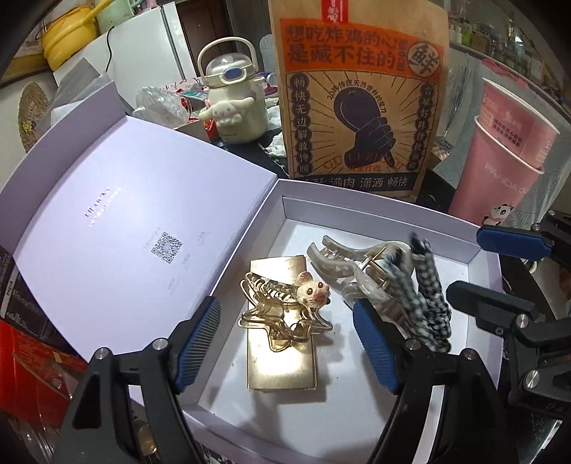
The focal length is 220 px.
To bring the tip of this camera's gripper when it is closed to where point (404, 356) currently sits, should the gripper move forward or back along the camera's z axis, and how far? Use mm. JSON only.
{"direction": "back", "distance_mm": 66}

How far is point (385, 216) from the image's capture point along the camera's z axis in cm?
18.5

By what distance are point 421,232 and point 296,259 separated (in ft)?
0.403

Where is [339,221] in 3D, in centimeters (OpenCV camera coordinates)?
(5.5, -2.0, 21.3)

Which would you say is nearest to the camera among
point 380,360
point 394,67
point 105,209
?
point 380,360

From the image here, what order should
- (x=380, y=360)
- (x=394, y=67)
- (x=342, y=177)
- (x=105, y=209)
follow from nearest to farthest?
(x=380, y=360) < (x=394, y=67) < (x=105, y=209) < (x=342, y=177)

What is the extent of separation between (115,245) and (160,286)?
51 mm

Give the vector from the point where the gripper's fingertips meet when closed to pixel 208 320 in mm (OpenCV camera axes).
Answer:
(-36, 3, -36)

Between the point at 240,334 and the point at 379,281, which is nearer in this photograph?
the point at 379,281

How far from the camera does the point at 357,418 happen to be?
0.399 ft

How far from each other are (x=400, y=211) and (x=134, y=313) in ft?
0.739

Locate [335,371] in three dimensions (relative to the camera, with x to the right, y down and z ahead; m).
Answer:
(0.040, 0.102, 0.148)

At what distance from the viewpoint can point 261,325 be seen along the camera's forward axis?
123 millimetres

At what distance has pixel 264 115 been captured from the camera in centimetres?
32.4

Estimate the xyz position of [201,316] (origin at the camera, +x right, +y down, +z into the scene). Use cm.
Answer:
(-3.8, 3.4, 9.0)

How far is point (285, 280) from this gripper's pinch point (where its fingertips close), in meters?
0.028

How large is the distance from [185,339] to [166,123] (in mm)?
310

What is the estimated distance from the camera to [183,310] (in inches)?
5.12

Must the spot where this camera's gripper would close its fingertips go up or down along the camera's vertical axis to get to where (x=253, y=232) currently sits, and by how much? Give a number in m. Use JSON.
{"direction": "up", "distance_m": 0.042}

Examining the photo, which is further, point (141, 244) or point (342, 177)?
point (342, 177)

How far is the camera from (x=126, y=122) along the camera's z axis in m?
0.181

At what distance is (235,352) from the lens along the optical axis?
166 mm

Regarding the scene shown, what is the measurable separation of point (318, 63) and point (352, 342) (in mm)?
219

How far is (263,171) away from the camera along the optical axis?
197mm

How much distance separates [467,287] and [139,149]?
0.912 ft

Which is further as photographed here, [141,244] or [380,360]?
[141,244]

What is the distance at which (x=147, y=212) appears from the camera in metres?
0.149
